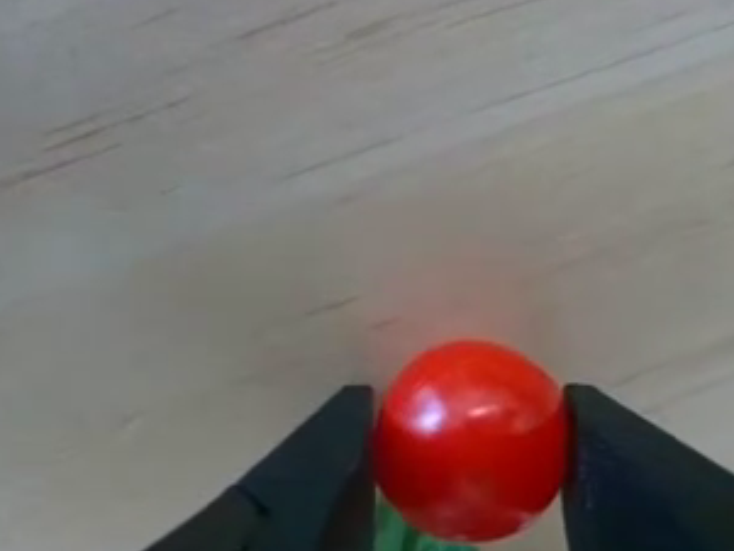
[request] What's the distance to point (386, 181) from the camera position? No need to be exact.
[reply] About 10 cm.
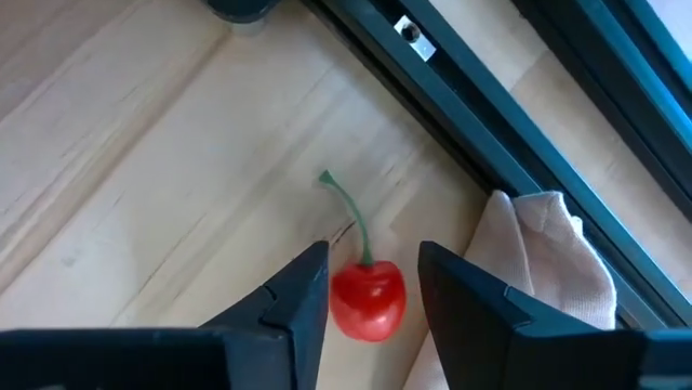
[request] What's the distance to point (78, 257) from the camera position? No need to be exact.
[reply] About 11 cm.
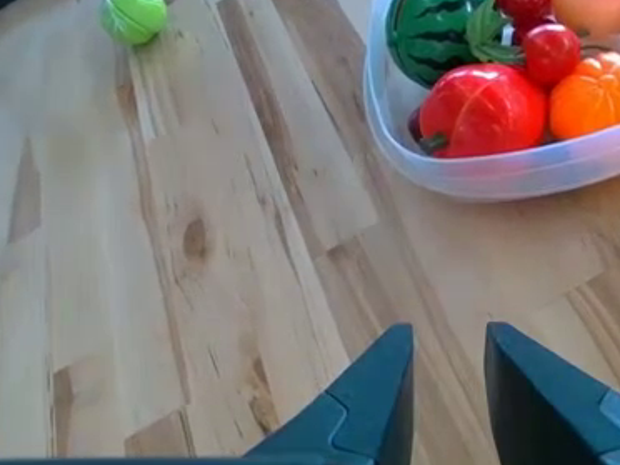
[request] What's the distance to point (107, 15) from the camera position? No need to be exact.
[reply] About 50 cm.
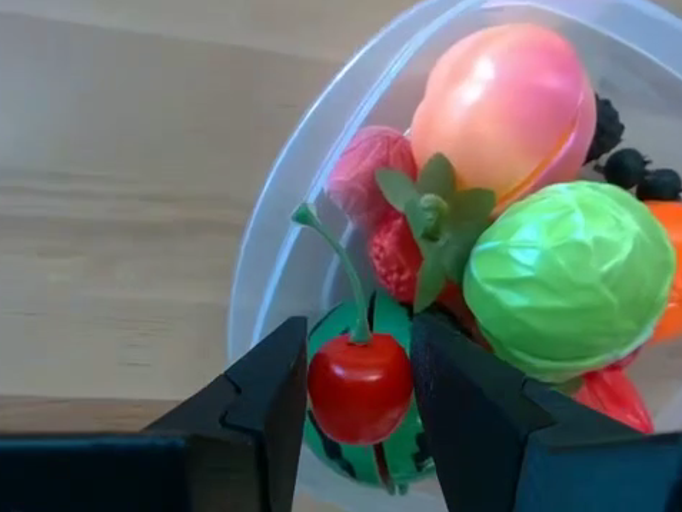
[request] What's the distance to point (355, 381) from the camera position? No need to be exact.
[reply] About 10 cm.
